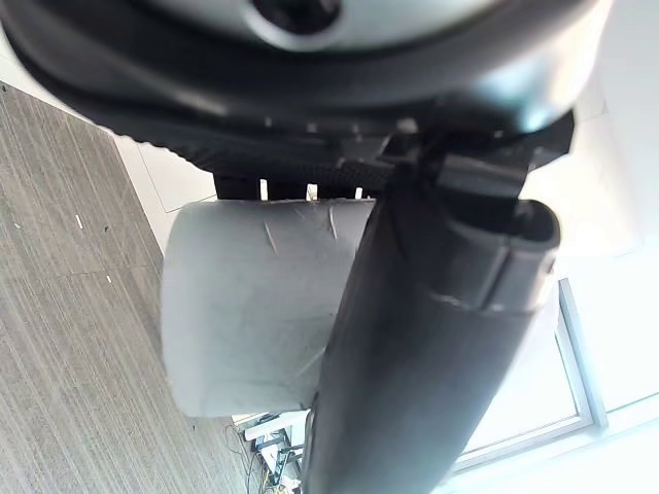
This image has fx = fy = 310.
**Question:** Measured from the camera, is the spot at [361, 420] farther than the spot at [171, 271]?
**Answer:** no

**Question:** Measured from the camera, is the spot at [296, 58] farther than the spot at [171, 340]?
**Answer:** no

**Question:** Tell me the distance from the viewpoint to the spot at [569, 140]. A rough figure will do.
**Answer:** roughly 59mm

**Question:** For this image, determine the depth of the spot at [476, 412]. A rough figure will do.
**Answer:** roughly 62mm

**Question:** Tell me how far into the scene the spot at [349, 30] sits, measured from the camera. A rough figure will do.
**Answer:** roughly 42mm

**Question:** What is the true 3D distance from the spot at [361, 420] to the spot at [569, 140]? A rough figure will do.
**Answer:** roughly 69mm

